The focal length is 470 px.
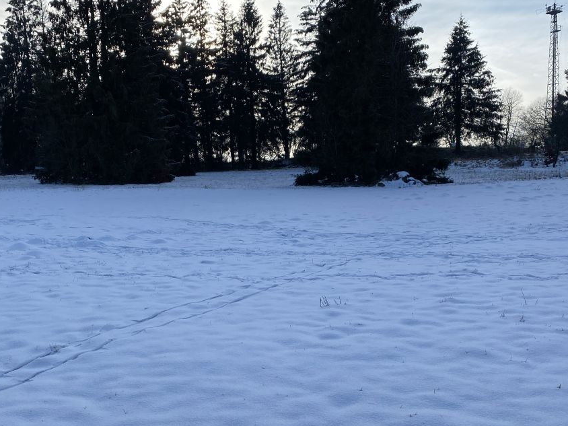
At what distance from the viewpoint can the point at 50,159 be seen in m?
27.0

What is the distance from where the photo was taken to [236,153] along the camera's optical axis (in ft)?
161

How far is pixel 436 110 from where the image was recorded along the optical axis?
23.5 m

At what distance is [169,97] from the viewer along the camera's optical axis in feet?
122

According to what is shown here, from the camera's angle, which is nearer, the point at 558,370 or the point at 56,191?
the point at 558,370

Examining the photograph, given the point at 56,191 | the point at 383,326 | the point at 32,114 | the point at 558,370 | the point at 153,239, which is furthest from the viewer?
the point at 32,114

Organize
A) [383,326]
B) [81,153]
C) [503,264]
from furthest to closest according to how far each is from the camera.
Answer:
[81,153] → [503,264] → [383,326]

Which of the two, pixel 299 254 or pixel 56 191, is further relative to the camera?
pixel 56 191

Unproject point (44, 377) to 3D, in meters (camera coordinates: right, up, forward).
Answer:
(-1.84, -1.27, 3.51)

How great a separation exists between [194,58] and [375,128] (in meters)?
25.8

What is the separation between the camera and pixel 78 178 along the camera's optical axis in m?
26.8

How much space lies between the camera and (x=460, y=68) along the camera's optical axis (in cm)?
4580

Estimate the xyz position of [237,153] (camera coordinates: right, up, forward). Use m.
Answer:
(-4.61, 5.96, 46.11)

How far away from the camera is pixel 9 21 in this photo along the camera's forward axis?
4113cm

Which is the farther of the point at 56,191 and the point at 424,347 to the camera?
the point at 56,191

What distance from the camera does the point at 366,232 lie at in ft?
34.3

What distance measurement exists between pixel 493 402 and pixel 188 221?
1019cm

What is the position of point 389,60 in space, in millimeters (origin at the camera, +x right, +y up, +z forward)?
(4962, 7249, 22373)

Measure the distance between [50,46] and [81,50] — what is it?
1650 millimetres

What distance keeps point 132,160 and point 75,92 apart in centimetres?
533

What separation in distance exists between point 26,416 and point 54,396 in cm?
27

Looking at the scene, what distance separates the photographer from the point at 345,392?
3292 millimetres

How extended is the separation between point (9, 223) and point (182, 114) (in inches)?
1102
